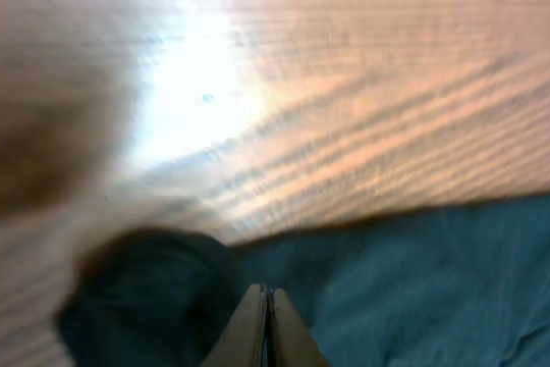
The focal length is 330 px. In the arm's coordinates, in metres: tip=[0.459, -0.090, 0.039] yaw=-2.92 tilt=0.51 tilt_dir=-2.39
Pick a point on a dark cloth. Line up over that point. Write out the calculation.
Dark cloth: at (452, 285)
Where the gripper would land: (217, 245)
Offset right in the image ≈ 0.152 m
Offset up in the image ≈ -0.052 m
Image right, in the arm's axes = (cos(yaw), sin(yaw)) = (cos(-2.92), sin(-2.92)) = (-0.976, -0.220)
Image up, in the arm's axes = (-sin(yaw), cos(yaw)) = (0.220, -0.976)
Move = offset right · image right + offset up · image up = 0.152 · (-0.976, -0.220) + (-0.052) · (0.220, -0.976) = (-0.160, 0.017) m
Goal = tip + move = (0.459, -0.090) + (-0.160, 0.017) = (0.299, -0.073) m
Distance to move = √((-0.160)² + 0.017²) = 0.161 m
Lined up already (within 0.02 m)? 0.161 ≥ 0.02, so no
